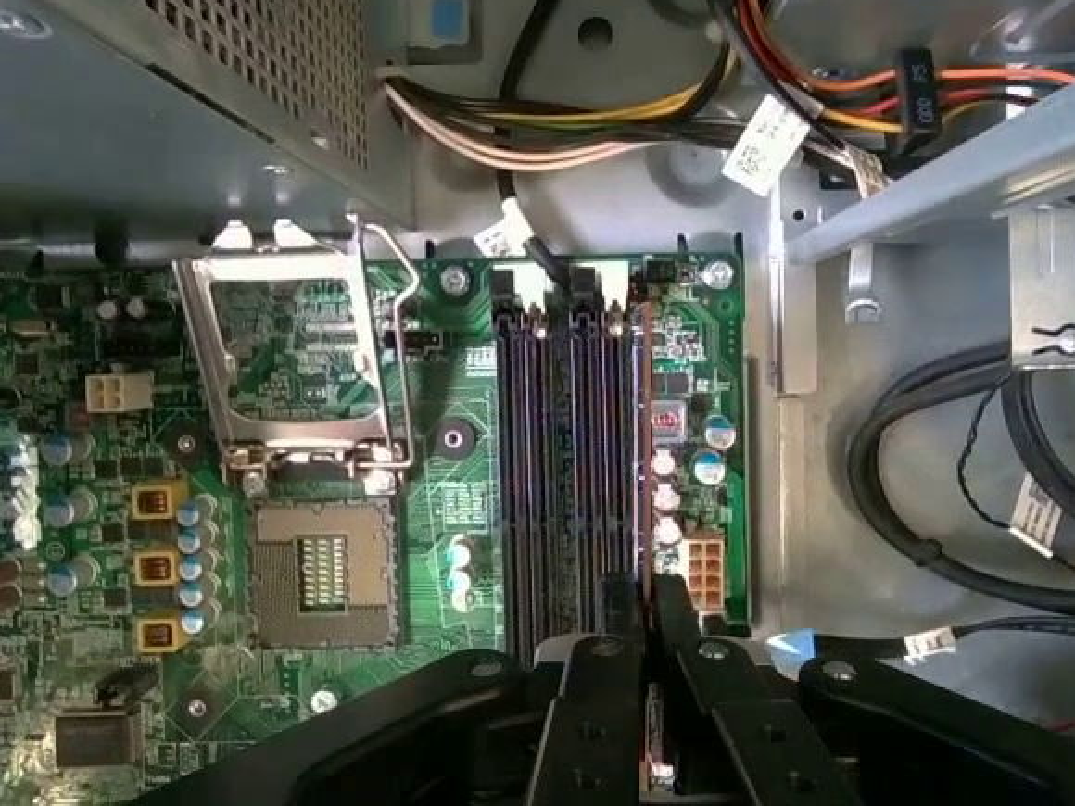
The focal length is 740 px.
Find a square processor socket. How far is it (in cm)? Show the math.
Pixel: (323, 556)
Opposite edges: (252, 575), (395, 575)
Apparent span = 395 - 252 = 143 px
Actual span ≈ 3.9 cm
Depth = focal length × actual span / apparent span = 740 × 3.9 / 143 = 20.2 cm
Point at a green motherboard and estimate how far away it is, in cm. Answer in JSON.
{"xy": [188, 616], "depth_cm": 19.5}
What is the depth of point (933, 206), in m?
0.114
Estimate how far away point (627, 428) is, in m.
0.195
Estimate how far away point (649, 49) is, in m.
0.208
